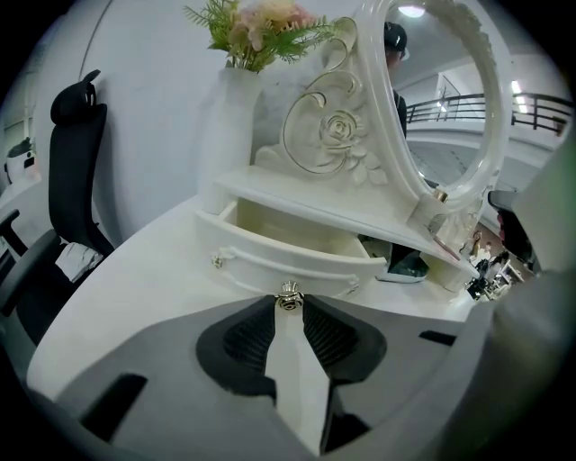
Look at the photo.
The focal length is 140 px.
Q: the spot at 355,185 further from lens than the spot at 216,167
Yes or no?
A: Yes
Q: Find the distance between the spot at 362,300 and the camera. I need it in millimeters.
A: Approximately 175mm
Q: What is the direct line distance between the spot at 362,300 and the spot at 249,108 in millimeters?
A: Approximately 349mm
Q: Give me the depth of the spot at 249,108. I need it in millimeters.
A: Approximately 174mm
